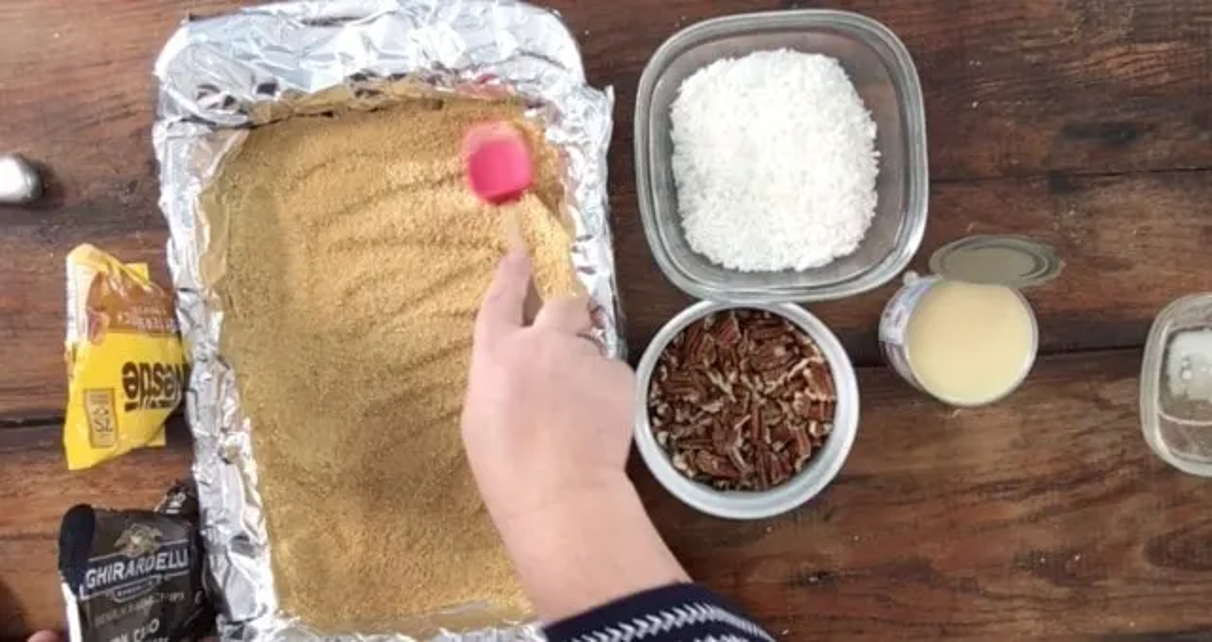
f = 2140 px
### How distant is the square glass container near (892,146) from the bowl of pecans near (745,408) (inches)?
roughly 6.6 inches

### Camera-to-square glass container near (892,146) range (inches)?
roughly 47.5 inches

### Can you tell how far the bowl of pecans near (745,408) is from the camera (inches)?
roughly 47.5 inches

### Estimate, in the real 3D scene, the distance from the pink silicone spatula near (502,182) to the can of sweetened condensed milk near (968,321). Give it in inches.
roughly 10.7 inches

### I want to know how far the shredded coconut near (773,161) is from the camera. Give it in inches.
roughly 46.1 inches

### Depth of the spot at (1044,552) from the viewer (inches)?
roughly 48.5 inches

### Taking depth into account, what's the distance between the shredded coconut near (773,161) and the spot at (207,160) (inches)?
roughly 12.1 inches

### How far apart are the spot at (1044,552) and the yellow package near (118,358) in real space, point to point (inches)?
roughly 20.9 inches

